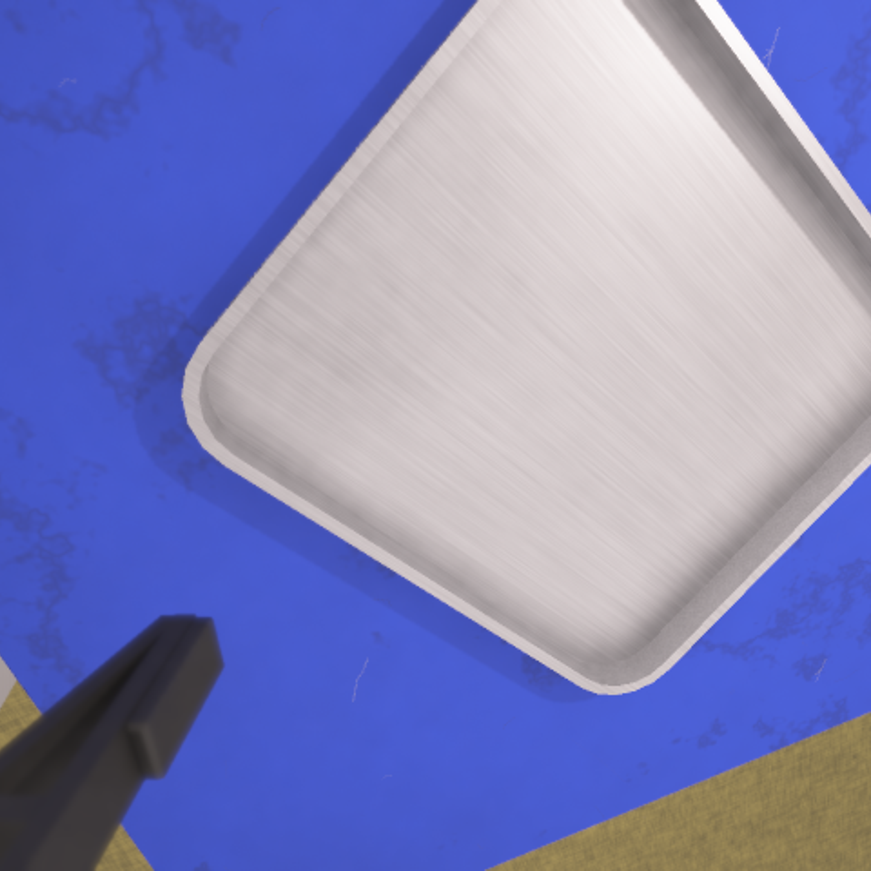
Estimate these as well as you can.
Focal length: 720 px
Measured along the approach axis, the fingertips are short of point (122, 66) by 18 cm.
In camera coordinates, the tray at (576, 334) has a depth of 29 cm.
Ignoring sideways offset, point (39, 632) is ahead of the fingertips along the gripper's pointing direction by 15 cm.
